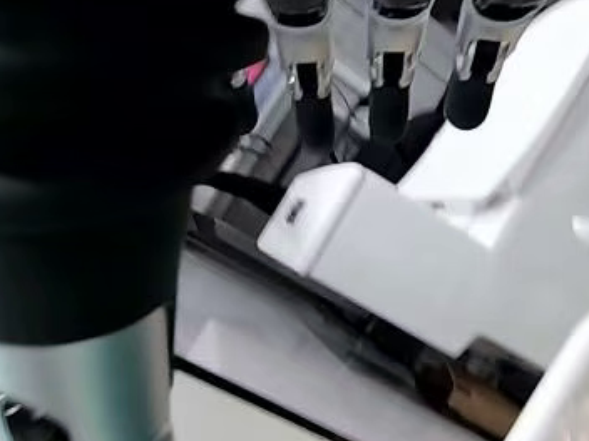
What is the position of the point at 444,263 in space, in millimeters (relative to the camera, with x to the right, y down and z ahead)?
(186, 53, 641)

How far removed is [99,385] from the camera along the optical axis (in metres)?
0.063

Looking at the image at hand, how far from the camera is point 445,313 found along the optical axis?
64.4 cm

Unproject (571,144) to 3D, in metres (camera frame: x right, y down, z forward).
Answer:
(0.362, -0.100, 0.674)

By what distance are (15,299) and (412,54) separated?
13.5 centimetres

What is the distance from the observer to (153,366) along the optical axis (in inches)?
2.69

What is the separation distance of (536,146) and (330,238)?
1.005ft

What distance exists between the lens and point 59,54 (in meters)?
0.047

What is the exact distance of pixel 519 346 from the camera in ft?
2.199

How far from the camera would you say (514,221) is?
66.2 cm

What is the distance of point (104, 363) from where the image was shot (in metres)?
0.062

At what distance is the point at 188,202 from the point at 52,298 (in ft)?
0.057

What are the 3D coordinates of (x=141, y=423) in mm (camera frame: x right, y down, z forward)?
(-20, 27, 71)

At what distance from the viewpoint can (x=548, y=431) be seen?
0.237 meters

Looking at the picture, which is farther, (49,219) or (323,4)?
(323,4)

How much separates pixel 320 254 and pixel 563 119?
37.0 centimetres

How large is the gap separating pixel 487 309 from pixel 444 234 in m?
0.118

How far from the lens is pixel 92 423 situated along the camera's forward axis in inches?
2.63

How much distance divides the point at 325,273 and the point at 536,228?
11.42 inches
